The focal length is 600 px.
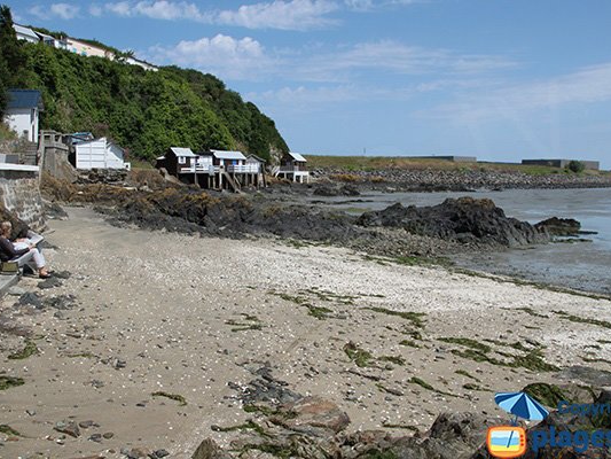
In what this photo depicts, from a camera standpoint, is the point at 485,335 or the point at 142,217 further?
the point at 142,217

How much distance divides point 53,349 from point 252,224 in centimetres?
1677

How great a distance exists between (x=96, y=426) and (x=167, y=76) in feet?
241

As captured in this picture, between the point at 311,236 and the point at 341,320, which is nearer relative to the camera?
the point at 341,320

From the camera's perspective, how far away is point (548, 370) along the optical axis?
9.20 metres

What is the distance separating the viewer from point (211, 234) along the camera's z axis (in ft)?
69.0

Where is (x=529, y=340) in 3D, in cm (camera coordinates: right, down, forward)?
(400, 198, 1072)

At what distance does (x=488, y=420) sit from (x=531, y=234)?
75.6 feet

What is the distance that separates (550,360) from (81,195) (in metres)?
25.6

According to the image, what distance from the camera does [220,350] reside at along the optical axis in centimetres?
853

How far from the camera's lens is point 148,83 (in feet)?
219

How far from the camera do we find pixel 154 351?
819 centimetres

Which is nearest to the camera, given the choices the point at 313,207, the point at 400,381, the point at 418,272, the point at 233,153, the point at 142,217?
the point at 400,381

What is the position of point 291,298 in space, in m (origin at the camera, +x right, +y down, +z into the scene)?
(-0.28, 1.41, 12.23)

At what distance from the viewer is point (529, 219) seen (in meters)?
39.4

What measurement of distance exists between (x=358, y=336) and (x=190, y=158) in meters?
48.7

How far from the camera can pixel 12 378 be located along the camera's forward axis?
674 centimetres

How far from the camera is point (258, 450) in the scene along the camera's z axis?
5482 mm

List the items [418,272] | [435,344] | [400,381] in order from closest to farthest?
[400,381] < [435,344] < [418,272]

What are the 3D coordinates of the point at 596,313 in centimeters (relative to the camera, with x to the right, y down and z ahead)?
(662, 192, 1362)

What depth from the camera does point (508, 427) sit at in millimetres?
4000

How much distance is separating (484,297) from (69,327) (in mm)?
9524

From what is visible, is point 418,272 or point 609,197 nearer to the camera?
point 418,272
